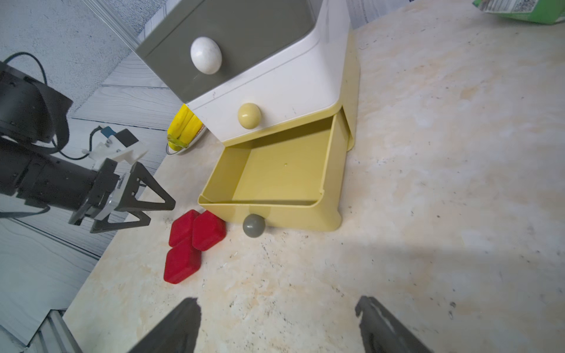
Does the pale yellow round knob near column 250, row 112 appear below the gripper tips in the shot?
No
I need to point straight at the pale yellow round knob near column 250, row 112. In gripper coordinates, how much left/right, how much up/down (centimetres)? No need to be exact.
left: 4 / up: 6
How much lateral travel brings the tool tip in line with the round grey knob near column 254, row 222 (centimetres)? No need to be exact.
left: 3
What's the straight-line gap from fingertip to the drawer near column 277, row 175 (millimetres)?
225
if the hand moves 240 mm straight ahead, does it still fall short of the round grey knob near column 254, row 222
No
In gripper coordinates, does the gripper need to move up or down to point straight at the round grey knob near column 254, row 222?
down
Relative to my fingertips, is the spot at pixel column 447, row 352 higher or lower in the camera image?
Lower
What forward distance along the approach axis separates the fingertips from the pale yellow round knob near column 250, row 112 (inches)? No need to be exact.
7
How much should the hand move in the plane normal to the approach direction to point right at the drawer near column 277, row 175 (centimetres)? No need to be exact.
left: 1 / down: 4
